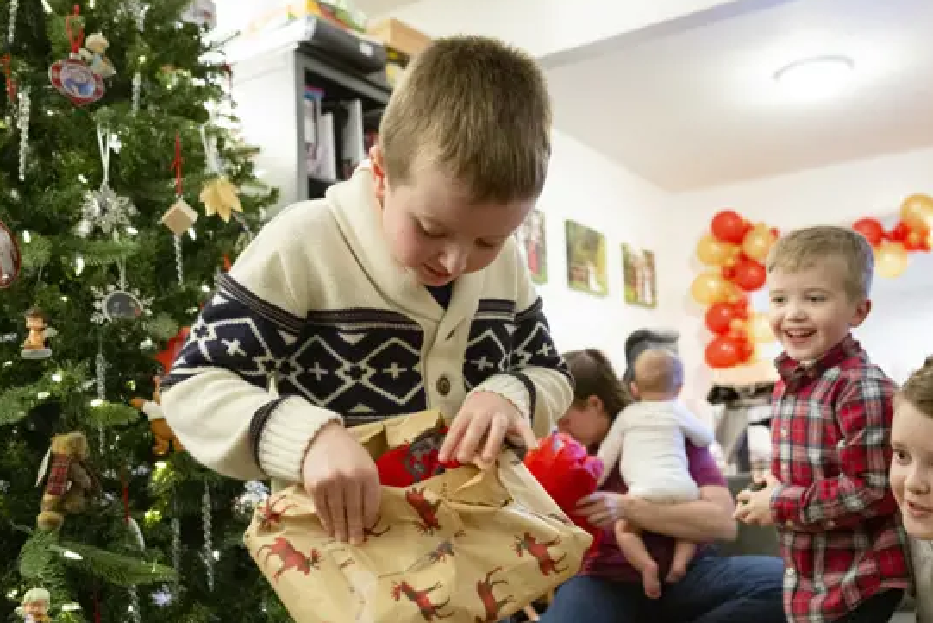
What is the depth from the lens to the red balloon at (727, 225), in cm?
643.8
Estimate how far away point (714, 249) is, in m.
6.469
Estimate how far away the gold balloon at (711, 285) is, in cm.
639.8
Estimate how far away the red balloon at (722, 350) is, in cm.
623.8
